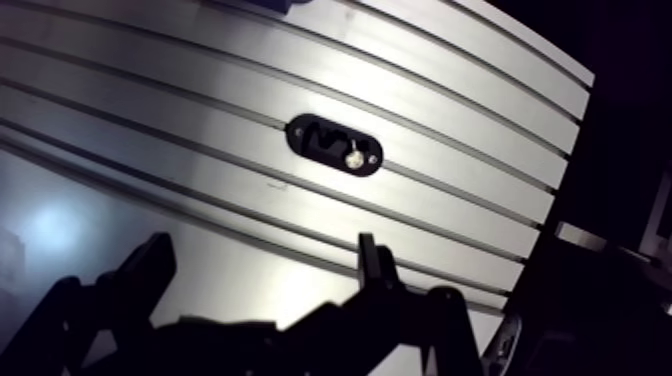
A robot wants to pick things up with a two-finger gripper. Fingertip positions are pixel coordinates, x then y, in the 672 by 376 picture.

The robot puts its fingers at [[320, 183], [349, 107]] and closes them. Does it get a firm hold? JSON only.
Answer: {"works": true}

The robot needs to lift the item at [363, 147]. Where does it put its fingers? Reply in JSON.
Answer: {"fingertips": [[324, 174], [345, 116]]}

